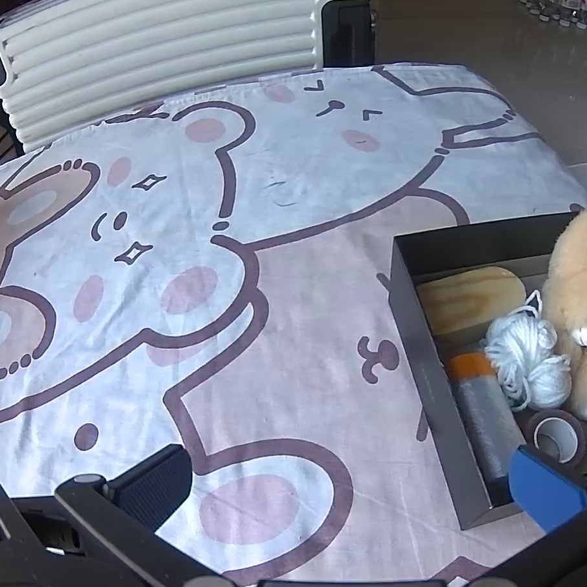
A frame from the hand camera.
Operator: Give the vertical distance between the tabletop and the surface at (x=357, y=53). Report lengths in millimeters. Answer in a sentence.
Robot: Relative to the tabletop, the height of the surface at (x=357, y=53) is 16 mm.
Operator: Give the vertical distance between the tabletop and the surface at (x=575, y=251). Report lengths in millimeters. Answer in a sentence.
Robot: The surface at (x=575, y=251) is 62 mm above the tabletop.
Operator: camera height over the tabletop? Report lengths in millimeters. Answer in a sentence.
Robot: The camera is 292 mm above the tabletop.
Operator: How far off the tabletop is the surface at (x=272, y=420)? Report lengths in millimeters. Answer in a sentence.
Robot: The surface at (x=272, y=420) is 0 mm above the tabletop.
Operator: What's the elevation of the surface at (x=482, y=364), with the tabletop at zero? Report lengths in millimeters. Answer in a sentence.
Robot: Measured up from the tabletop, the surface at (x=482, y=364) is at 43 mm.
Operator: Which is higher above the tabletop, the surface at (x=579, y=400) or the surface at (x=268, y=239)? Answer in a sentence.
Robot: Of the surface at (x=579, y=400) and the surface at (x=268, y=239), the surface at (x=579, y=400) is higher.
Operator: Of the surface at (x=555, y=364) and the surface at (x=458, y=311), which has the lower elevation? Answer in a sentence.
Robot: The one that's lower is the surface at (x=458, y=311).
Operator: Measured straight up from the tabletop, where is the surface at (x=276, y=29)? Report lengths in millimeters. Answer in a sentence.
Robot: The surface at (x=276, y=29) is 71 mm above the tabletop.
